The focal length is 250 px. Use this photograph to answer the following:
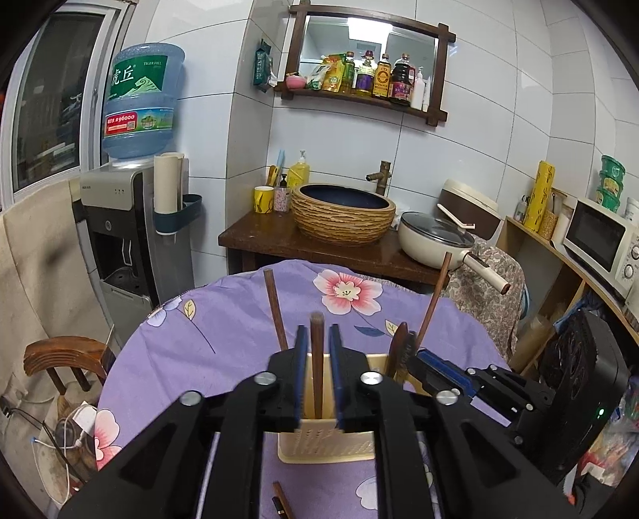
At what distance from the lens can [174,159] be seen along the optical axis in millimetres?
524

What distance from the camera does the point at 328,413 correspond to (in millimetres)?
235

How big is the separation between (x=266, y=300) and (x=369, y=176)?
687 millimetres

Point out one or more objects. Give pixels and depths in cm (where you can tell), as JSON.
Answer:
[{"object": "wooden stick", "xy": [316, 359]}, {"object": "cream plastic utensil holder", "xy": [328, 447], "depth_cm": 20.4}]

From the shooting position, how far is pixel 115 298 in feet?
2.26

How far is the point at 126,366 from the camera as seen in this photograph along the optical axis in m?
0.29

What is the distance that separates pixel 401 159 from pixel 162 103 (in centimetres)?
98.5

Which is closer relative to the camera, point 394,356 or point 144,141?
point 394,356

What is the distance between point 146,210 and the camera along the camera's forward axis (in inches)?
22.40

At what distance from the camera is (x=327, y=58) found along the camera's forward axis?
2.501ft

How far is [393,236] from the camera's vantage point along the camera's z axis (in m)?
0.97

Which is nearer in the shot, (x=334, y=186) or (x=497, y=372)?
(x=497, y=372)

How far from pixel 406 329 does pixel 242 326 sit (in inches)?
12.38

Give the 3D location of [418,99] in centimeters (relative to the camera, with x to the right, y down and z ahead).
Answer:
(41.7, -70.8, 78.4)

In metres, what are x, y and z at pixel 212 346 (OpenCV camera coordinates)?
(-0.183, 0.134, 0.377)

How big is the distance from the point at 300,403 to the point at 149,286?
81.4cm

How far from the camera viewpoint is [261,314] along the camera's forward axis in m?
0.46

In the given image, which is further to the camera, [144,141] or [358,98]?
[358,98]
